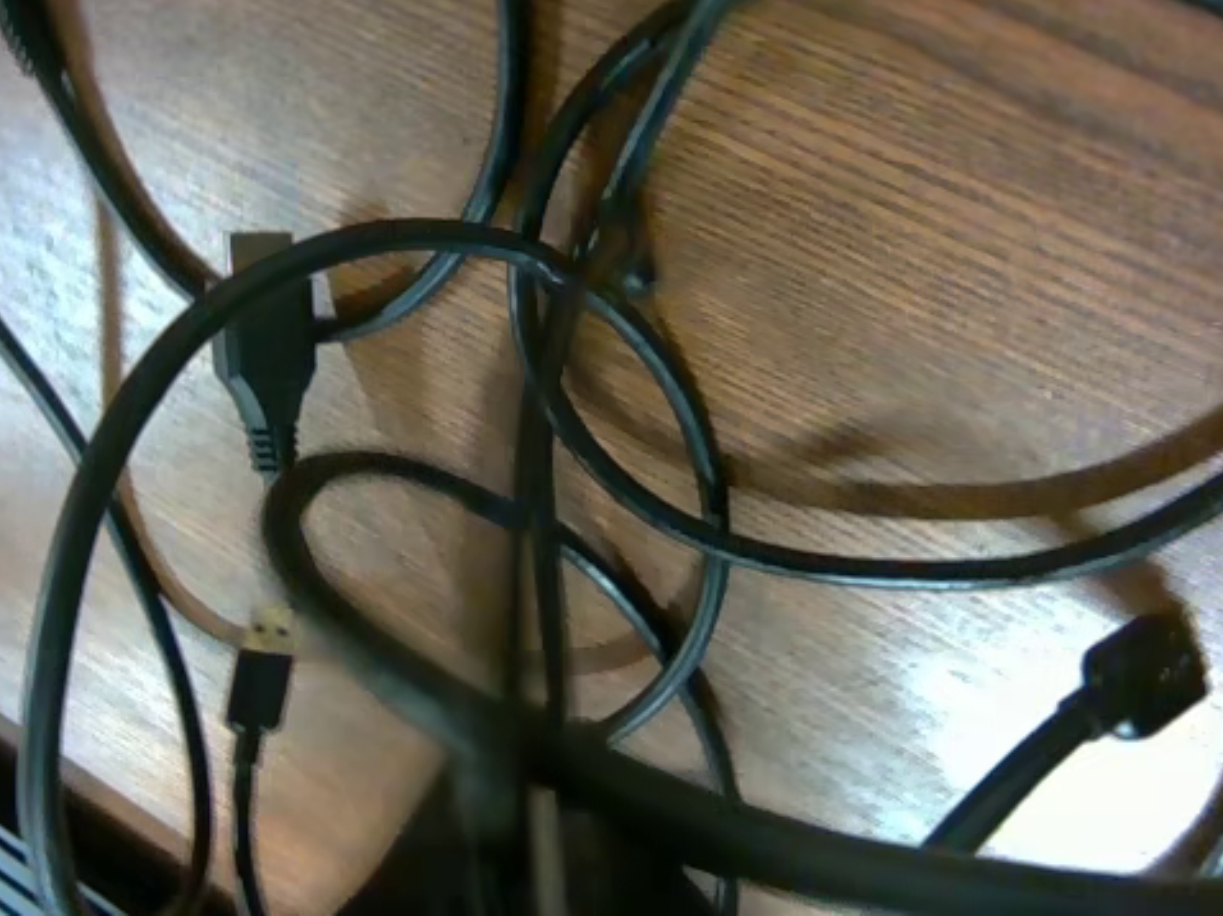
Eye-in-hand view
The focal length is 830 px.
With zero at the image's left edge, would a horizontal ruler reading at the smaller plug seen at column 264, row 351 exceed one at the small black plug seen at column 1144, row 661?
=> no
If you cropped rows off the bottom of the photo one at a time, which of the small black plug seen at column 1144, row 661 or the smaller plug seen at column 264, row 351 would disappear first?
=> the small black plug
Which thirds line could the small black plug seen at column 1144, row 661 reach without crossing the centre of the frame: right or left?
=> right
